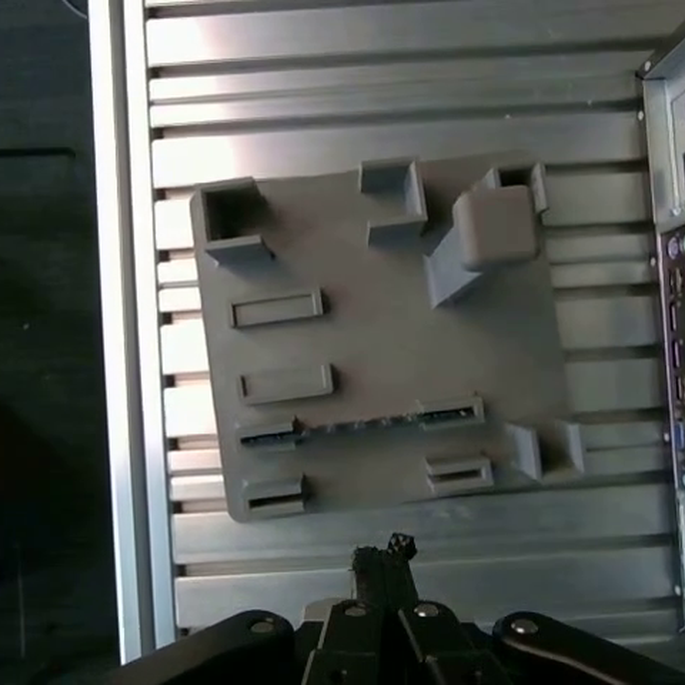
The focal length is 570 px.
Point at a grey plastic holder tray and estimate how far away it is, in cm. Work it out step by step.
Position in the image: (380, 313)
Opposite edges: (209, 354), (553, 312)
Apparent size = sqrt((553 - 209)^2 + (354 - 312)^2) = 347 px
Real size ≈ 21.4 cm
Distance from the camera = focal length * real size / apparent size = 570 * 21.4 / 347 = 35.2 cm
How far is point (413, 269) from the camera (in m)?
0.35
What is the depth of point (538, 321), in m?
0.35
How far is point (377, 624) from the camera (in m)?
0.11
